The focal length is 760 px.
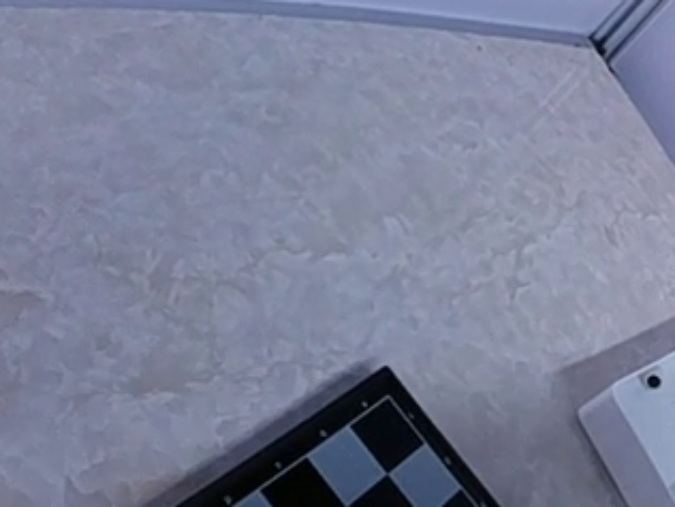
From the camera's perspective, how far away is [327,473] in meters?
0.360

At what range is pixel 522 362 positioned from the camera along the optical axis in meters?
0.482

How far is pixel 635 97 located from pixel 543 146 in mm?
285

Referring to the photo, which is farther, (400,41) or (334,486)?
(400,41)

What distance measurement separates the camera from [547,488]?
1.416 feet

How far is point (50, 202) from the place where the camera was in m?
0.396

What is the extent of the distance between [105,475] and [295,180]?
0.753 feet

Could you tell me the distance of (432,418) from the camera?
16.80 inches

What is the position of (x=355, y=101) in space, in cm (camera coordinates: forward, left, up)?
(55.6, -1.3, 11.3)

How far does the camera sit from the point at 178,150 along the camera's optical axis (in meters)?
0.455

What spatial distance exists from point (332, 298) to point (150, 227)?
113 mm

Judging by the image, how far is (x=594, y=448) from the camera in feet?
1.523

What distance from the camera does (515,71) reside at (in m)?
0.685

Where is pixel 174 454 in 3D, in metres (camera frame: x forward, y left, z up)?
(0.351, 0.080, -0.096)

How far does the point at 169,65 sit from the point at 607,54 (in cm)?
58.0

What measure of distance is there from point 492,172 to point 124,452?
1.192 ft

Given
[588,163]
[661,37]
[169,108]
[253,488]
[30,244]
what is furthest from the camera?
[661,37]

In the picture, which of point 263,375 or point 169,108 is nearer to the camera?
point 263,375

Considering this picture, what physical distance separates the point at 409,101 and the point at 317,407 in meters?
0.281

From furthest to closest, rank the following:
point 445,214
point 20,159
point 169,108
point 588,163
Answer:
point 588,163 → point 445,214 → point 169,108 → point 20,159

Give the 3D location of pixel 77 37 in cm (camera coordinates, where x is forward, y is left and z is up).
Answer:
(46.9, 17.4, 14.1)

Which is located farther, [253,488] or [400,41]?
[400,41]

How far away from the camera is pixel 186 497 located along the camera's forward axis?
0.341 metres
